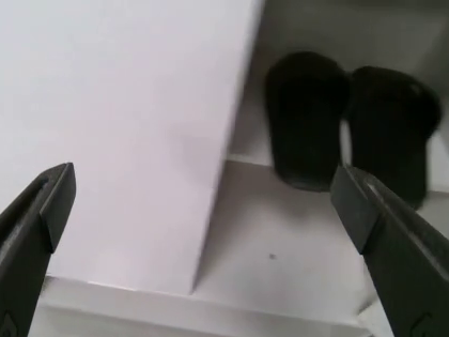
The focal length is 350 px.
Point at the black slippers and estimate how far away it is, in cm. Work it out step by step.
Pixel: (350, 118)
Endpoints: (268, 113), (425, 144)
Size in pixels = sqrt((425 - 268)**2 + (144 - 113)**2) = 160 px
True size ~ 13.5 cm
Distance from the camera = focal length * true size / size in pixels = 350 * 13.5 / 160 = 29.5 cm
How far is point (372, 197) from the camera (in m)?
0.105
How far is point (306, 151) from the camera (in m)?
0.304
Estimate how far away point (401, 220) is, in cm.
9.3
